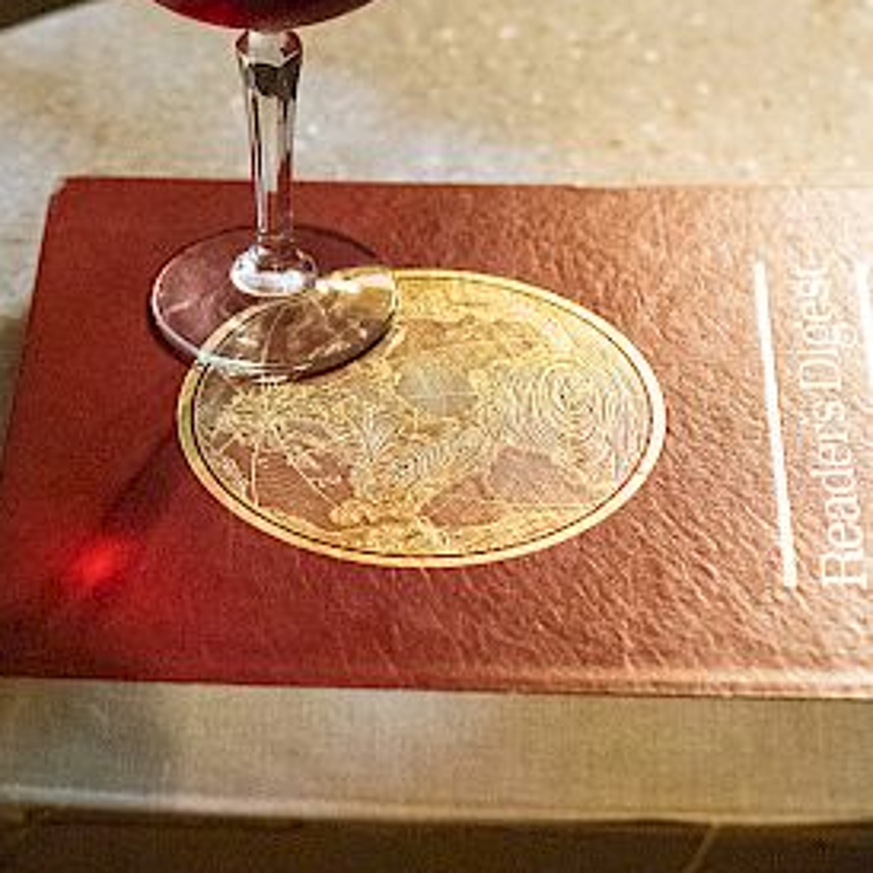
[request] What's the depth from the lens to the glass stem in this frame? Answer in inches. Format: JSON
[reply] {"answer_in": 43.8}
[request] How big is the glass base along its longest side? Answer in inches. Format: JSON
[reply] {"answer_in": 2.6}
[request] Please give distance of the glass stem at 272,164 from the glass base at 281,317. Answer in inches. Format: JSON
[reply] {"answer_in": 1.6}
